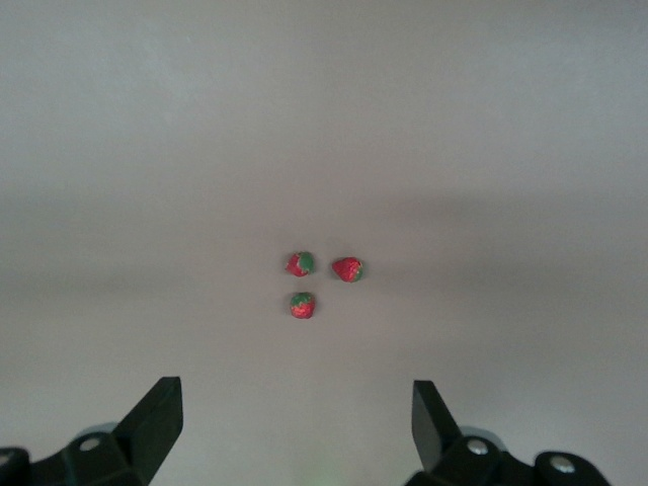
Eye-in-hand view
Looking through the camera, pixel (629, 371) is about 0.567 meters away.
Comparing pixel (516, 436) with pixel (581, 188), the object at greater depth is pixel (516, 436).
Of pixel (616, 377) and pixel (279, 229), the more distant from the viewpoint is pixel (616, 377).
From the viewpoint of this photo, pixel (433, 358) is 0.555 meters away.
